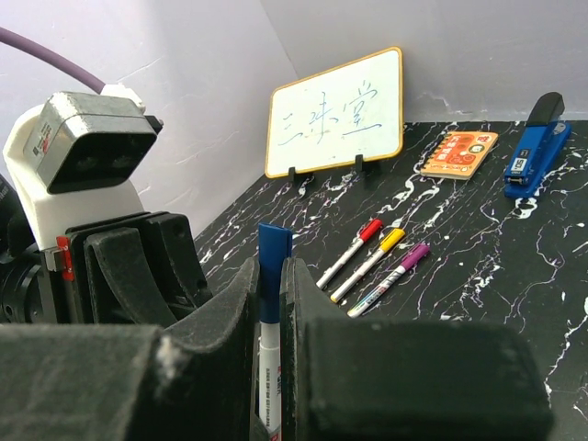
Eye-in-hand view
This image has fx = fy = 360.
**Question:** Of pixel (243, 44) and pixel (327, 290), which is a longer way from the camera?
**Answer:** pixel (243, 44)

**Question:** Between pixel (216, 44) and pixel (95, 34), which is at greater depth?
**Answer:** pixel (216, 44)

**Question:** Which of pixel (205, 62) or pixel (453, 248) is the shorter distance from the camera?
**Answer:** pixel (453, 248)

